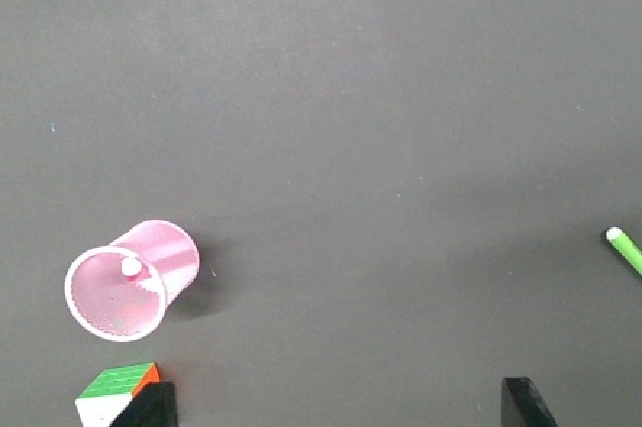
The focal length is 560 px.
**What's your best estimate of how long the pink cup at 180,252 is, in inches?**
Around 4.9 in.

**What does the pink cup at 180,252 measure across, in inches?**
Around 3.3 in.

**How far does the pink cup at 180,252 lie from the point of view of this shot, in inches?**
Around 21.8 in.

**Any idea how far the pink cup at 180,252 is from the multicoloured puzzle cube at 116,394, in inches?**
Around 6.3 in.

